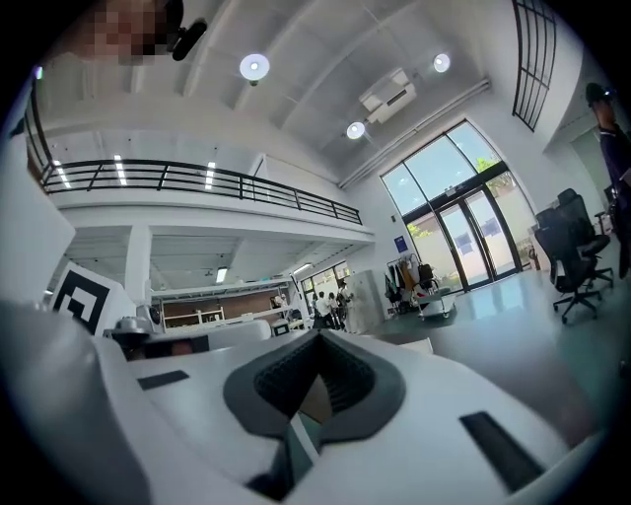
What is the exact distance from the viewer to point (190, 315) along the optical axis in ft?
15.512

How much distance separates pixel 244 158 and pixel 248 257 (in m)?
3.136

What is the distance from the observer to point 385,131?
159.54 inches

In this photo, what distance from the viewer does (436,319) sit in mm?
2541

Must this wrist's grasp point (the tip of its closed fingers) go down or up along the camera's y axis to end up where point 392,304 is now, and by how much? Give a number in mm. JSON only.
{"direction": "down", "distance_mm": 1486}

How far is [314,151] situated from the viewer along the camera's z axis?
4.842 metres

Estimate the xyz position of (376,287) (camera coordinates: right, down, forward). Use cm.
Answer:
(192.5, 109.1, 484.5)

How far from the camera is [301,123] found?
12.513 feet

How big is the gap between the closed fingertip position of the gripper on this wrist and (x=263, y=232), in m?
2.445

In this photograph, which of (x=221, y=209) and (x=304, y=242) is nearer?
(x=221, y=209)

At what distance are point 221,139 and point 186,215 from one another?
8.806ft

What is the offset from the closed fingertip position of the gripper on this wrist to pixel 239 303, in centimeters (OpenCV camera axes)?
(-368.4, 213.3, 606.0)

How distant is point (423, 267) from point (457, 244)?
133.0cm

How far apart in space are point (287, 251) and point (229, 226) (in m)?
2.315

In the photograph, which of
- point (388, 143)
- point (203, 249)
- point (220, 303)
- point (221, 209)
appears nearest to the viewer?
point (221, 209)

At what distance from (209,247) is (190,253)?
0.519 m

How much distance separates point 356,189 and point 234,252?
4779 mm

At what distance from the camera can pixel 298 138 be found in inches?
168.12

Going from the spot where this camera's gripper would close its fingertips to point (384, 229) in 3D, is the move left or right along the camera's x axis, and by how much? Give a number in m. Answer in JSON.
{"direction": "right", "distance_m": 2.145}

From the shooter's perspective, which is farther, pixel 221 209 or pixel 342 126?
pixel 342 126

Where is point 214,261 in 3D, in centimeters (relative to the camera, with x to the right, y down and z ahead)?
(-269.0, 16.0, 334.3)

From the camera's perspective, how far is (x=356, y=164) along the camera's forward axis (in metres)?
5.179

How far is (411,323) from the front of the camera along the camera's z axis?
3016 millimetres

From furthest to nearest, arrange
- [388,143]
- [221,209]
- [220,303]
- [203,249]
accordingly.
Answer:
1. [220,303]
2. [388,143]
3. [203,249]
4. [221,209]

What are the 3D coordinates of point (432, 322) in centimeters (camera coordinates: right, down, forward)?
(233.8, 138.1, 250.9)

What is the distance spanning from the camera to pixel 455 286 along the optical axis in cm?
336.2
